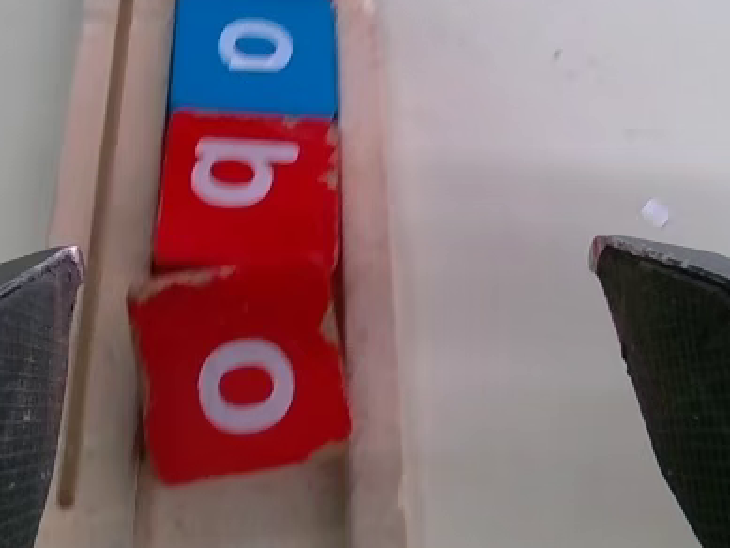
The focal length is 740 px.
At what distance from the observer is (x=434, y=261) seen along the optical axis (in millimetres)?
140

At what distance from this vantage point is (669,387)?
0.091m

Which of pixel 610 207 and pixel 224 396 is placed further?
pixel 610 207

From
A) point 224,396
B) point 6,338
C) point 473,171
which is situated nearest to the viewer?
point 6,338

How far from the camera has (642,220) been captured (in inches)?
5.98

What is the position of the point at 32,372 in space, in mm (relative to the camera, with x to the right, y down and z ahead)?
(-36, 11, 78)

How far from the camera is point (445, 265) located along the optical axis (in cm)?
14.0

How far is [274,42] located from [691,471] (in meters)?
0.098

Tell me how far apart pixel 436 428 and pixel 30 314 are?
0.236 ft

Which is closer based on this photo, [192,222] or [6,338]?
[6,338]

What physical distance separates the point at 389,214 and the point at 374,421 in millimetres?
38

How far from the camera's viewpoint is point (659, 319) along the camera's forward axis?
0.092m

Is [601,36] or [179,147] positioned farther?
[601,36]

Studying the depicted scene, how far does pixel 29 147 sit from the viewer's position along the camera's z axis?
0.429 ft

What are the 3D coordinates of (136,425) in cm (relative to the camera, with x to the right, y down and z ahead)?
(-3.6, 2.4, 11.5)

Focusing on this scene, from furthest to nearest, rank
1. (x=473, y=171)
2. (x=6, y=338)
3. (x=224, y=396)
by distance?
(x=473, y=171)
(x=224, y=396)
(x=6, y=338)

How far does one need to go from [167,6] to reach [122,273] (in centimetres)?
5.8

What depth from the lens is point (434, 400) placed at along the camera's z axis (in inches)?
5.07

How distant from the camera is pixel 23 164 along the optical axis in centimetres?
12.9

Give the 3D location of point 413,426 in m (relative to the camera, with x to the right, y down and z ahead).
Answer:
(0.008, 0.025, 0.126)

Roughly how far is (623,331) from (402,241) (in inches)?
1.94

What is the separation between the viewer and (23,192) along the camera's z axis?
0.418 feet

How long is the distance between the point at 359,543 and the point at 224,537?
21 mm
